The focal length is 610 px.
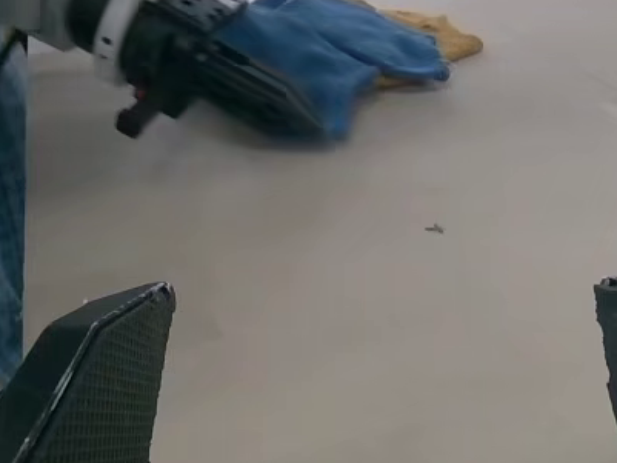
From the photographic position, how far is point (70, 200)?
299 mm

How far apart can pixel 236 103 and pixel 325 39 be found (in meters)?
0.11

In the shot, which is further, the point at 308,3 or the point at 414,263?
the point at 308,3

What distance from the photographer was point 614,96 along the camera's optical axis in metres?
0.40

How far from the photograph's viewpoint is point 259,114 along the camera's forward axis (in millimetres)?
340

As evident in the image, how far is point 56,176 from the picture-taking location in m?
0.32

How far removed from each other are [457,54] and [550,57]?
76 millimetres

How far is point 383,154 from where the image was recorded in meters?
0.33

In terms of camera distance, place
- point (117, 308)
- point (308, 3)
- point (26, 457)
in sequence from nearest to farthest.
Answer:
point (26, 457) < point (117, 308) < point (308, 3)

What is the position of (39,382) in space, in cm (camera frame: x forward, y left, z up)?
(6.7, 3.0, -1.7)

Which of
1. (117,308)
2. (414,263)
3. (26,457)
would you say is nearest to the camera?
(26,457)

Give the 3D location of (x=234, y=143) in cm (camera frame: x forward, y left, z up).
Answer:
(34.2, 4.1, 4.9)

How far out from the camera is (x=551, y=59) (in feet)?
1.50

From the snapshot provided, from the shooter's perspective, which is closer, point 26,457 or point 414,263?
point 26,457

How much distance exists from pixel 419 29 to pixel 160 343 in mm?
428

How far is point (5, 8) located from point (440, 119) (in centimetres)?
25.0

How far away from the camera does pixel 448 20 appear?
533mm

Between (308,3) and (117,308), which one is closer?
(117,308)

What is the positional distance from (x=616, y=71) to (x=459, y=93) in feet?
0.44

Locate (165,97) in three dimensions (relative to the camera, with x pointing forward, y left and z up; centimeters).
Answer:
(32.9, 7.7, 7.2)

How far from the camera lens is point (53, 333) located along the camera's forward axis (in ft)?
0.25

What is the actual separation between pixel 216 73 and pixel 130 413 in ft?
0.89

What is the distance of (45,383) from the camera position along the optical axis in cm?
6.6
